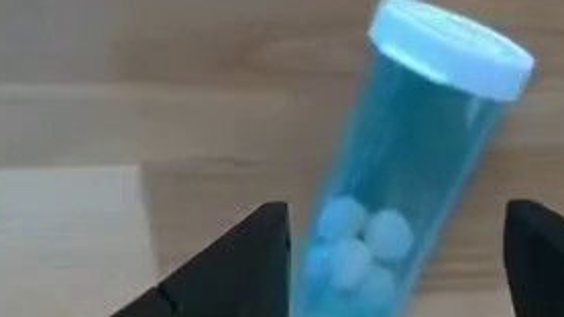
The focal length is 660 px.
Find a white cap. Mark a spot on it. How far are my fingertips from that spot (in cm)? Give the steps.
Where the fingertips would meet: pixel (410, 228), depth ~ 10.9 cm
White cap: pixel (428, 39), depth ~ 10.4 cm
Ahead = object depth - fingertip depth = 10.4 - 10.9 = -0.5 cm
Right of the fingertips ~ 0.2 cm
Down from the fingertips ~ -3.1 cm
Straight-line distance = sqrt(ahead**2 + right**2 + down**2) = sqrt((-0.5)**2 + 0.2**2 + (-3.1)**2) = 3.1 cm
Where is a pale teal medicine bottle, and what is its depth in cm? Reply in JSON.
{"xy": [446, 74], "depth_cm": 10.6}
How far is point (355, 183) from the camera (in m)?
0.124
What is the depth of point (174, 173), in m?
0.130
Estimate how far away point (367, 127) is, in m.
0.121
